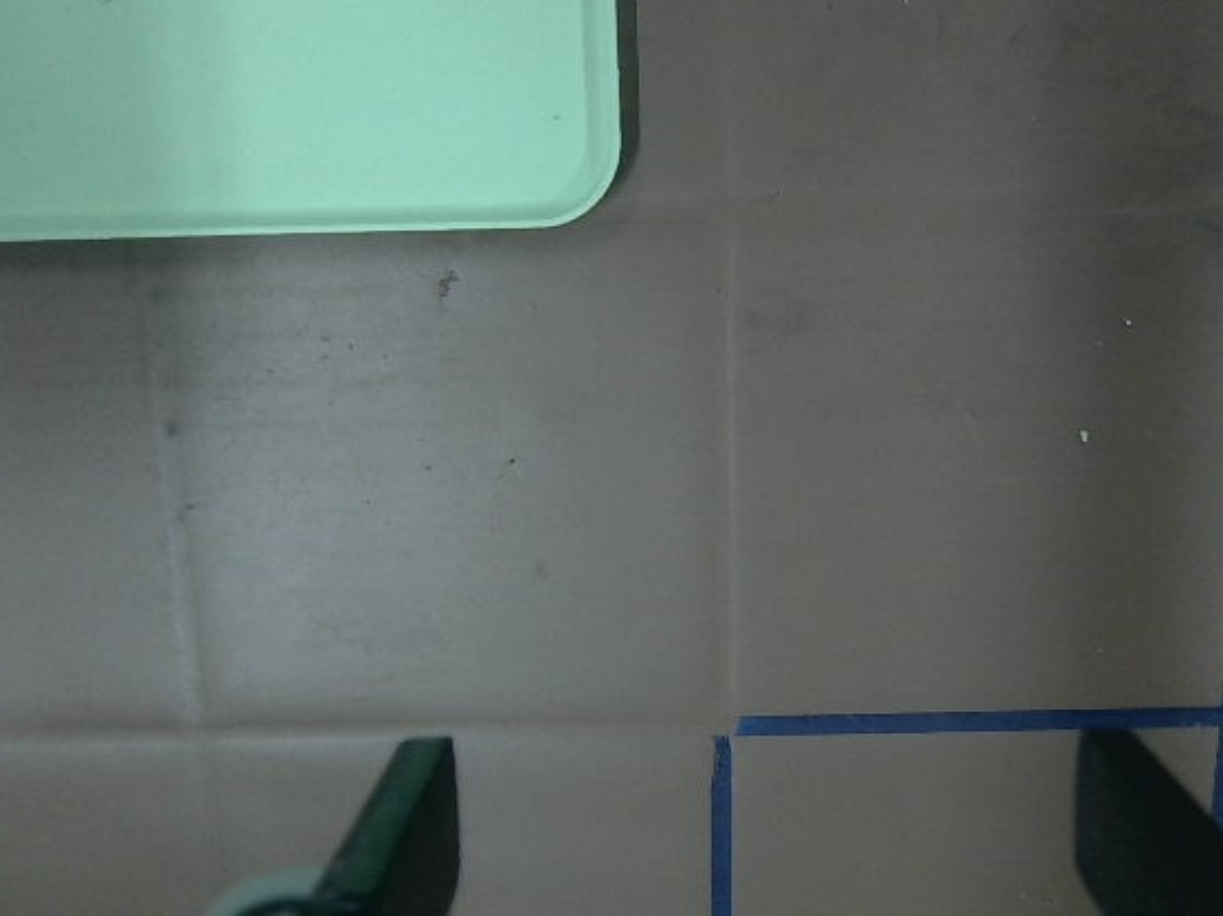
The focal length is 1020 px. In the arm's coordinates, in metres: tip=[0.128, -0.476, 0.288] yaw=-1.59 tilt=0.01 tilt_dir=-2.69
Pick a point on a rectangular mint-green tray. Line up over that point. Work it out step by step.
Rectangular mint-green tray: pixel (229, 47)
Spot straight below the gripper: (714, 448)
Gap right in the image ≈ -0.194 m
Gap up in the image ≈ 0.172 m
Image right, in the arm's axes = (cos(yaw), sin(yaw)) = (cos(-1.59), sin(-1.59)) = (-0.019, -1.000)
Image up, in the arm's axes = (-sin(yaw), cos(yaw)) = (1.000, -0.019)
Move = gap right × image right + gap up × image up = -0.194 × (-0.019, -1.000) + 0.172 × (1.000, -0.019) = (0.176, 0.191) m
Goal = tip + move = (0.128, -0.476) + (0.176, 0.191) = (0.304, -0.285) m
Distance to move = √(0.176² + 0.191²) = 0.260 m
Lined up before moving (within 0.02 m)? 0.260 ≥ 0.02, so no
